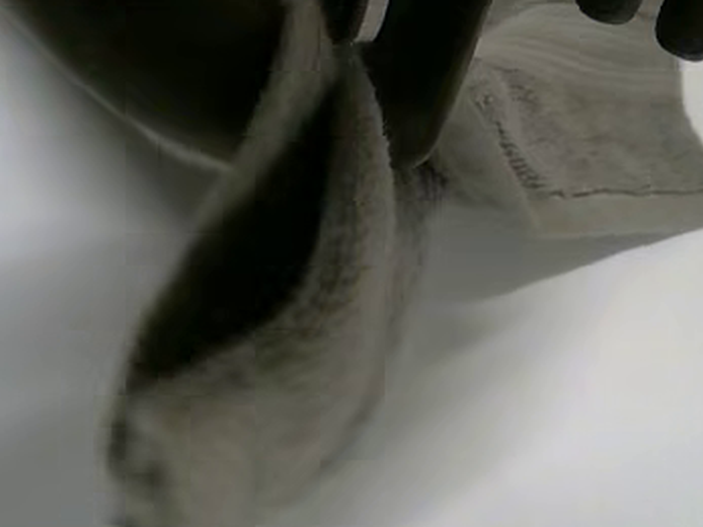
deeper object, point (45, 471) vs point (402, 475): point (402, 475)
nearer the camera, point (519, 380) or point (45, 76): point (45, 76)
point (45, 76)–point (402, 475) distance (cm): 13.2
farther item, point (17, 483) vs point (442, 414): point (442, 414)
